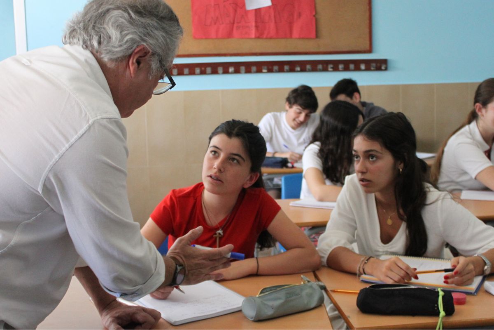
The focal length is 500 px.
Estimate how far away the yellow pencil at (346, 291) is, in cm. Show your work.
Edges: (329, 290), (358, 292)
True size across the view ≈ 8.9 cm
Apparent size = √((358 − 329)² + (292 − 290)²) = 29 px
Distance = focal length × true size / apparent size = 500 × 8.9 / 29 = 153.4 cm
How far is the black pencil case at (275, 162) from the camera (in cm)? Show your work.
Edges: (263, 161), (288, 163)
True size across the view ≈ 21.6 cm
Apparent size = √((288 − 263)² + (163 − 161)²) = 25 px
Distance = focal length × true size / apparent size = 500 × 21.6 / 25 = 432.0 cm
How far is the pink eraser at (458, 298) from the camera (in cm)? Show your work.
Edges: (452, 295), (466, 295)
True size across the view ≈ 4.1 cm
Apparent size = 466 − 452 = 14 px
Distance = focal length × true size / apparent size = 500 × 4.1 / 14 = 146.4 cm
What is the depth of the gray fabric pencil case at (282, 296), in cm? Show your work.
Edges: (241, 310), (325, 287)
True size across the view ≈ 23.1 cm
Apparent size = √((325 − 241)² + (310 − 287)²) = 87 px
Distance = focal length × true size / apparent size = 500 × 23.1 / 87 = 132.8 cm
